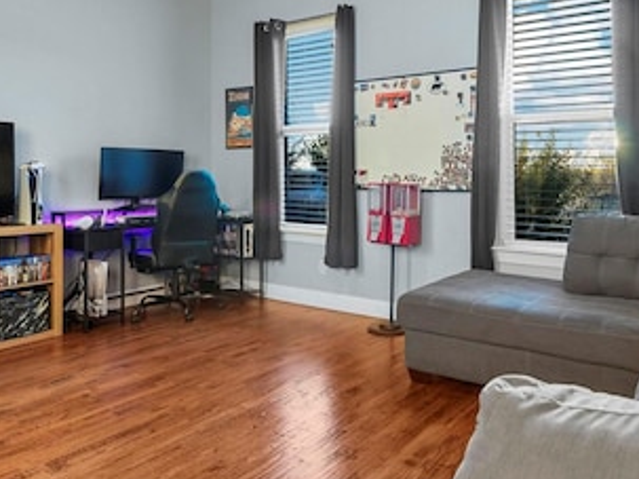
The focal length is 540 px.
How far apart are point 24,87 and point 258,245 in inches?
80.0

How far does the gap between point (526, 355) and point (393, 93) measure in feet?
7.24

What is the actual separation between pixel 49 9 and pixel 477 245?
357 centimetres

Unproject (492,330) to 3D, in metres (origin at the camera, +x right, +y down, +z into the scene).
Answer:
(0.84, 0.43, 2.51)

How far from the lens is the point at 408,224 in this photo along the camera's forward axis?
12.4ft

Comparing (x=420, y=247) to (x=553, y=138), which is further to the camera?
(x=420, y=247)

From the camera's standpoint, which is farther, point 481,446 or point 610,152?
point 610,152

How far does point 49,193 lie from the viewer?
14.4ft

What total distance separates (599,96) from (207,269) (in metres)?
3.53

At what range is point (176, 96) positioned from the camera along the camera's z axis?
505cm

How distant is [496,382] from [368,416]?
196 centimetres

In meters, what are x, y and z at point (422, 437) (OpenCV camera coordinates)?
(0.46, 0.82, 2.33)

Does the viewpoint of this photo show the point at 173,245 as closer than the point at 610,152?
No

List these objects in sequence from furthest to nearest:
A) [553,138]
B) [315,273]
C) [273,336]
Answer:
[315,273]
[273,336]
[553,138]

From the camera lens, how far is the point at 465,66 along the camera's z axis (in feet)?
11.4

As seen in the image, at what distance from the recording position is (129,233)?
179 inches

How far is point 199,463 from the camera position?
2.30m

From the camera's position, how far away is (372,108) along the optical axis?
4018 mm

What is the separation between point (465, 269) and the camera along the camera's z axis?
363 centimetres

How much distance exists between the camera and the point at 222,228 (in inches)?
194

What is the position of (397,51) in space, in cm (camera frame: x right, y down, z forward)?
(59, -140, 384)

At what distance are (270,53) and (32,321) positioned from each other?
2.60 metres

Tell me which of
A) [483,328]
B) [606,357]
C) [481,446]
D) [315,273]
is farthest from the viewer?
[315,273]
